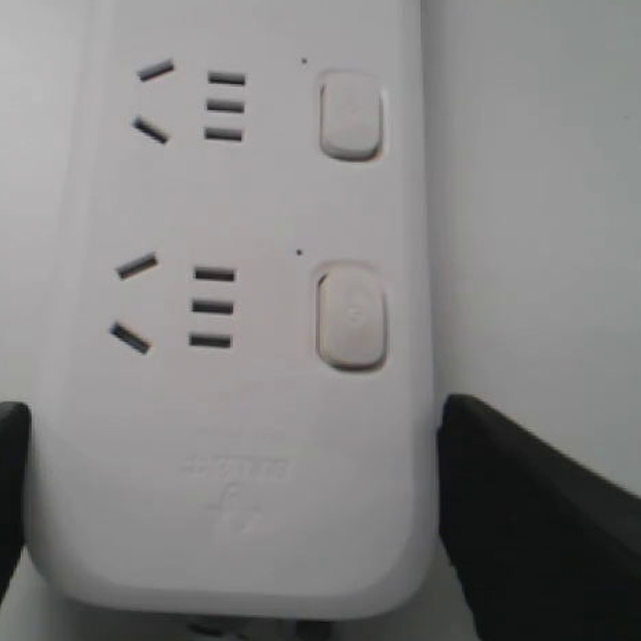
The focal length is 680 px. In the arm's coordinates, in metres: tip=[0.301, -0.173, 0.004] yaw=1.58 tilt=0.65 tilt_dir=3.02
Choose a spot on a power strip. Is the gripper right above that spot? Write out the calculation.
Power strip: pixel (232, 338)
Going straight down, the gripper lands at: (237, 475)
Offset right in the image ≈ -0.003 m
Offset up in the image ≈ 0.022 m
Image right, in the arm's axes = (cos(yaw), sin(yaw)) = (cos(1.58), sin(1.58)) = (-0.009, 1.000)
Image up, in the arm's axes = (-sin(yaw), cos(yaw)) = (-1.000, -0.009)
Move = offset right · image right + offset up · image up = -0.003 · (-0.009, 1.000) + 0.022 · (-1.000, -0.009) = (-0.022, -0.003) m
Goal = tip + move = (0.301, -0.173) + (-0.022, -0.003) = (0.279, -0.176) m
Distance to move = √((-0.022)² + (-0.003)²) = 0.022 m
Lined up (within 0.02 m)? 0.022 ≥ 0.02, so no
